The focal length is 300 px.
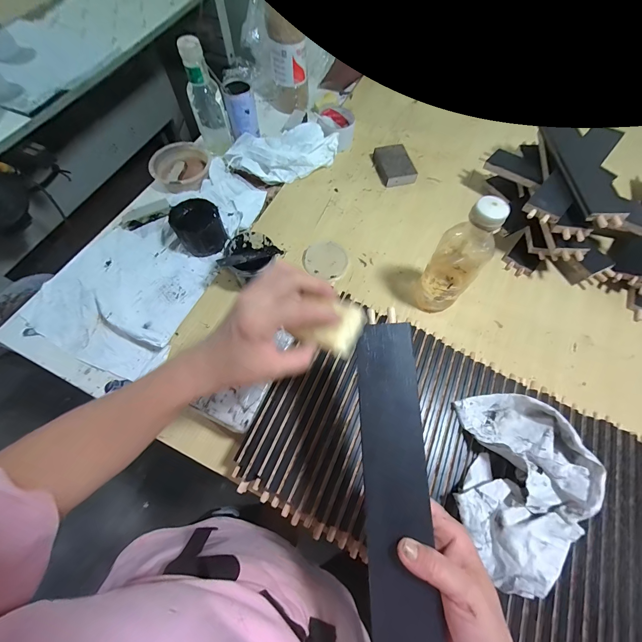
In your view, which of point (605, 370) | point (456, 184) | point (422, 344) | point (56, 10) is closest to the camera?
point (422, 344)

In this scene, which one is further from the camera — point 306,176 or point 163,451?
point 163,451

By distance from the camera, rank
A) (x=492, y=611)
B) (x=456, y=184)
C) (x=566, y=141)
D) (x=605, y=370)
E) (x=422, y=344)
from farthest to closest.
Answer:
(x=456, y=184), (x=566, y=141), (x=605, y=370), (x=422, y=344), (x=492, y=611)

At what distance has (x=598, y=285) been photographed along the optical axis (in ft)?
1.85

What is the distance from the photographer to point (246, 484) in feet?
1.24

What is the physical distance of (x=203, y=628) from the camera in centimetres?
20.2

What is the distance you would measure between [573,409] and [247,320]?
46.7 centimetres

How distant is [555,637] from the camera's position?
312 mm

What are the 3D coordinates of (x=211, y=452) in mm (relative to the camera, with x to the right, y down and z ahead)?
(-158, 190, 428)

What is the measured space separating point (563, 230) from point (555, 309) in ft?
0.47

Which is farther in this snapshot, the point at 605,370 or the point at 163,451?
the point at 163,451

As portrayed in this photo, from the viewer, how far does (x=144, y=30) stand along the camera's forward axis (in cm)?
93.2

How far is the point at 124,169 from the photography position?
4.877 feet

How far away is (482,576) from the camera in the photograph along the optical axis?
0.23 meters

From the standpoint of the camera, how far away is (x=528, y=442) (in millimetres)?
373

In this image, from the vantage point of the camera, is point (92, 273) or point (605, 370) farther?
point (92, 273)

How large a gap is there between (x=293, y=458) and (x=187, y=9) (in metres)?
1.46

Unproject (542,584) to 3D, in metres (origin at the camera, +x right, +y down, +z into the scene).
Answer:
(0.216, 0.257, 0.290)

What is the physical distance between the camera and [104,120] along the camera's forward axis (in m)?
1.23

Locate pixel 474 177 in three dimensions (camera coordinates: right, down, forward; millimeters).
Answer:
(346, -324, 670)

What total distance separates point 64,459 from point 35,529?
0.05m

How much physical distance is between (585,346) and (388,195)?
460 millimetres

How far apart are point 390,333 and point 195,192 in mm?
561
